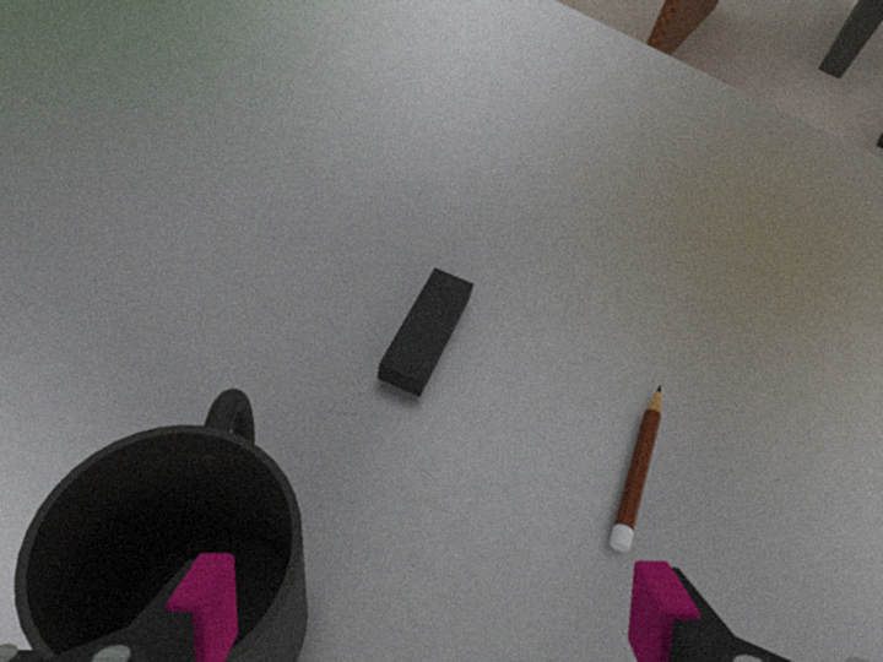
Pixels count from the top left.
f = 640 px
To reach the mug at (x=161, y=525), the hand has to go left.
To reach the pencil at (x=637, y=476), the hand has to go right.
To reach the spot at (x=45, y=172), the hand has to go left.
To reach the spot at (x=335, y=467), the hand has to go left.
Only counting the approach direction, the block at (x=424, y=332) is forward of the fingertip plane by 26.1 centimetres.
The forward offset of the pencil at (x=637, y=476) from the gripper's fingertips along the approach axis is 22.0 centimetres.
